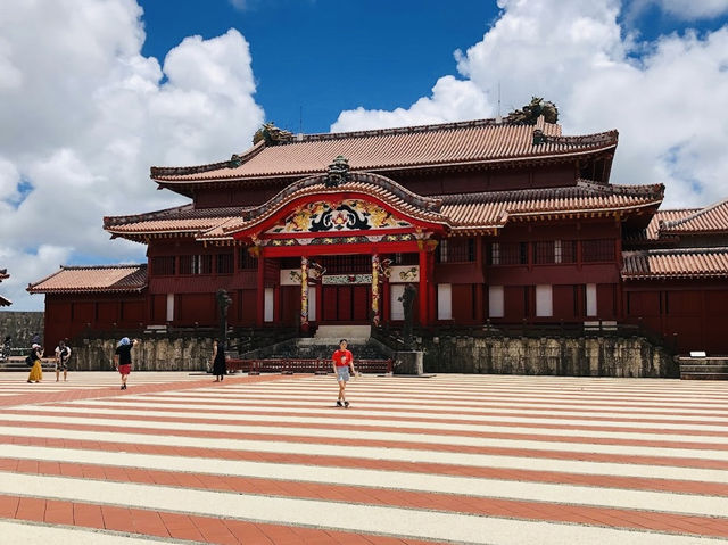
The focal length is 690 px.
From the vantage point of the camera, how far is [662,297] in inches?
1218

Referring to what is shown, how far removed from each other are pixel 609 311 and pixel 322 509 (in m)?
28.3

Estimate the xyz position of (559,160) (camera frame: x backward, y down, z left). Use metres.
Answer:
(-34.62, -5.62, -9.84)

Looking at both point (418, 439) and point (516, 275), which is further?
point (516, 275)

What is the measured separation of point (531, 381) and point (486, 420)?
1224 cm

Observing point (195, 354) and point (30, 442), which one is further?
point (195, 354)

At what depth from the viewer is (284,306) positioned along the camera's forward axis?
3644 cm

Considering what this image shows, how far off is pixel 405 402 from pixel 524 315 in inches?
738

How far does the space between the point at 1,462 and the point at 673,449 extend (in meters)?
8.62

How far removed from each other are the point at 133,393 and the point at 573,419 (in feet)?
37.7

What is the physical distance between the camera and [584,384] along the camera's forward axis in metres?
23.0

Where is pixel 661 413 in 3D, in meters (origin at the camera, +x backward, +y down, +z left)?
(-13.77, 2.83, -5.96)

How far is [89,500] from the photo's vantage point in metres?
6.48

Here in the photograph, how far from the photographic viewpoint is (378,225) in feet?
107

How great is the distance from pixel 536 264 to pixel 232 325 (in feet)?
51.1

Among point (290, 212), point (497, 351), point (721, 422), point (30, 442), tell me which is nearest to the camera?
point (30, 442)

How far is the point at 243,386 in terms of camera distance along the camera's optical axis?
20.9 m

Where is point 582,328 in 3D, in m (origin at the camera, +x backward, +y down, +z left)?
(-29.34, 2.38, -9.36)

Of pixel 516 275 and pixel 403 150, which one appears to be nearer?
pixel 516 275

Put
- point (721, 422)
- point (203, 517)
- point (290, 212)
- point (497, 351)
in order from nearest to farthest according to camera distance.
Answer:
1. point (203, 517)
2. point (721, 422)
3. point (497, 351)
4. point (290, 212)

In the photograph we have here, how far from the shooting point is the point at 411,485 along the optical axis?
7105 millimetres

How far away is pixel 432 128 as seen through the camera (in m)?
43.5

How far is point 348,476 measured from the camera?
295 inches
